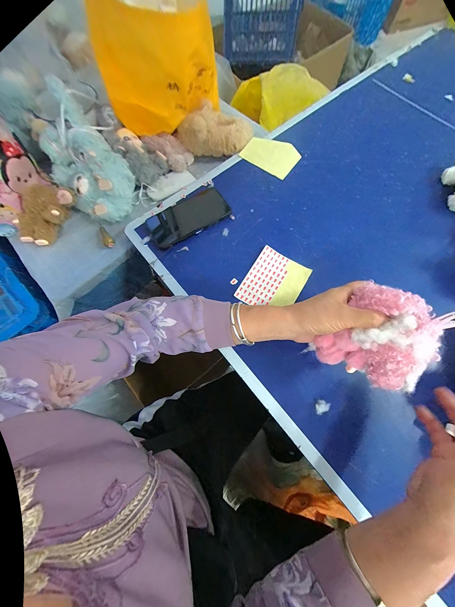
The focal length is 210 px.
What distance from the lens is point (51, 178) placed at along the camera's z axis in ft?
1.597

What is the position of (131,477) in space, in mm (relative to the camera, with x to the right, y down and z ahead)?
(-111, 200, 242)

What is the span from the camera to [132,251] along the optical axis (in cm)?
46.1

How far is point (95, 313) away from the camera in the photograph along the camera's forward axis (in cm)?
28.5

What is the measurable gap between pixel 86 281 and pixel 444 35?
1.159 meters

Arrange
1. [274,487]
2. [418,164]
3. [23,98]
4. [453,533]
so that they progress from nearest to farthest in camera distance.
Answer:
1. [453,533]
2. [23,98]
3. [418,164]
4. [274,487]

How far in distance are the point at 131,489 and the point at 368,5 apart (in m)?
2.240

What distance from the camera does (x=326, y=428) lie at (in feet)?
1.026

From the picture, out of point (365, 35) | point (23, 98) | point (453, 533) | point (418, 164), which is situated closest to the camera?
point (453, 533)

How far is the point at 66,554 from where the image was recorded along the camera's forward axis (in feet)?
0.528

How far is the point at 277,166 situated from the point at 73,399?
557mm

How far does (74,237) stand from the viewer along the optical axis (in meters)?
0.458

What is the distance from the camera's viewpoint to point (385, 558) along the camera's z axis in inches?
8.00

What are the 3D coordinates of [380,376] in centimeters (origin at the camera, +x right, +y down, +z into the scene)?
(17.3, 8.2, 23.8)

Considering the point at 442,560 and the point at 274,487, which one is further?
the point at 274,487

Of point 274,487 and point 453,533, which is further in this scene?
point 274,487

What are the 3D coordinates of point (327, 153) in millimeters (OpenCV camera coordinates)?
(231, -346, 487)

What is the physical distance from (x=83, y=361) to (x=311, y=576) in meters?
0.343

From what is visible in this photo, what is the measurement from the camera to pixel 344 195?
0.452 m

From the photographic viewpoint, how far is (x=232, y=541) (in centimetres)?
59.9

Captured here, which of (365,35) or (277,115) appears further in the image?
(365,35)

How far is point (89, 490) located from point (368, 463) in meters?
0.346

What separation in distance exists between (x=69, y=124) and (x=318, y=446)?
742mm
